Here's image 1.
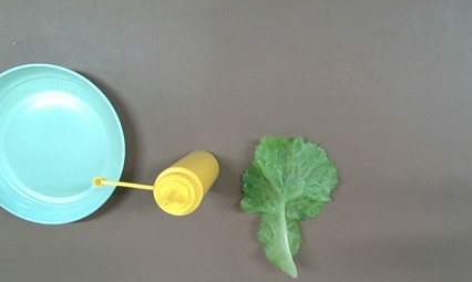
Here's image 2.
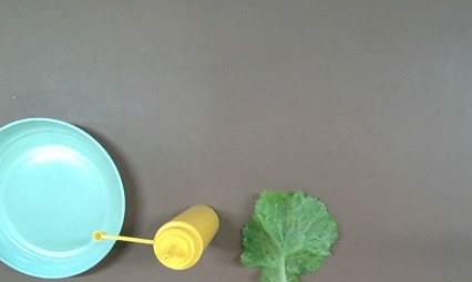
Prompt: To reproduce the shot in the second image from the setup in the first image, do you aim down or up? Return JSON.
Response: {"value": "up"}

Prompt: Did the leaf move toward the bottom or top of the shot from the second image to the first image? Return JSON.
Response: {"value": "top"}

